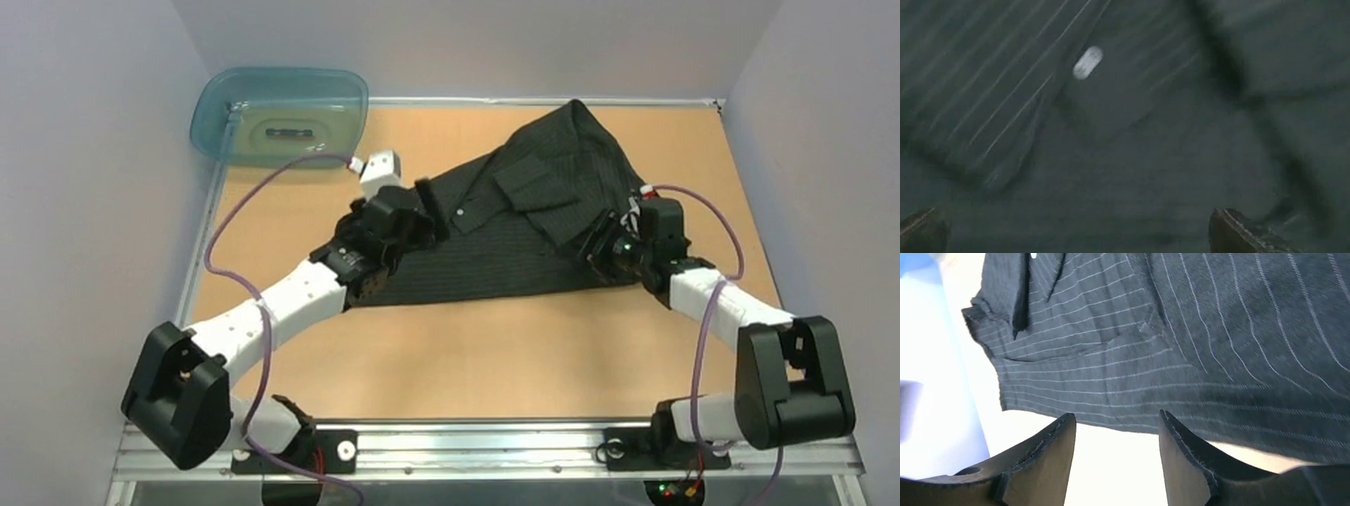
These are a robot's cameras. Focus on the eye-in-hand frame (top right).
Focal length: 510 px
the shirt at pixel 1069,143 left/right of gripper: Left.
